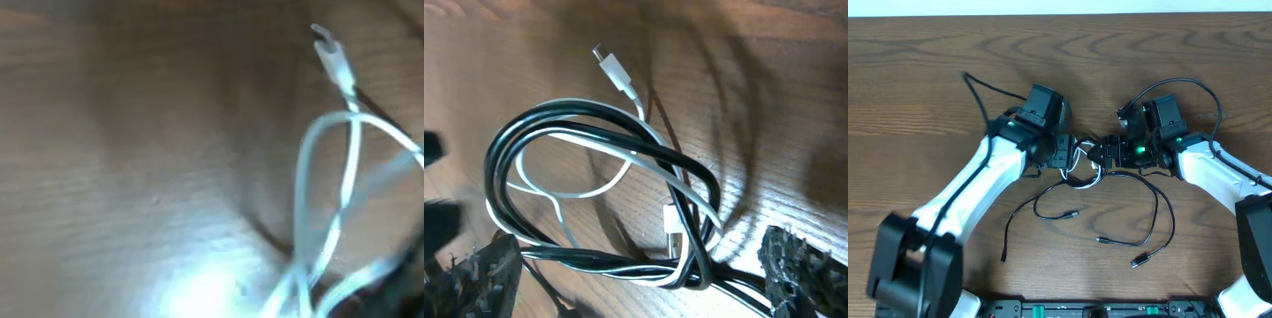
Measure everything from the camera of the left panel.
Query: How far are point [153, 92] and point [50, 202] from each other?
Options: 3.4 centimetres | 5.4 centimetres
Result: 5.4 centimetres
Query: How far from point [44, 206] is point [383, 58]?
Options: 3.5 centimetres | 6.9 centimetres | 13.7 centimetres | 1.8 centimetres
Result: 13.7 centimetres
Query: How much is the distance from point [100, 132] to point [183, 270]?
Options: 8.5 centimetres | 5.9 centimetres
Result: 5.9 centimetres
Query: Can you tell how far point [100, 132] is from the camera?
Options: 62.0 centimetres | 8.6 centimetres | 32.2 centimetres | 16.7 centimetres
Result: 16.7 centimetres
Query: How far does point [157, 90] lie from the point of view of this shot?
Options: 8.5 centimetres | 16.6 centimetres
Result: 16.6 centimetres
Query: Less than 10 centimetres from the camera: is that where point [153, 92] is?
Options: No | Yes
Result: No
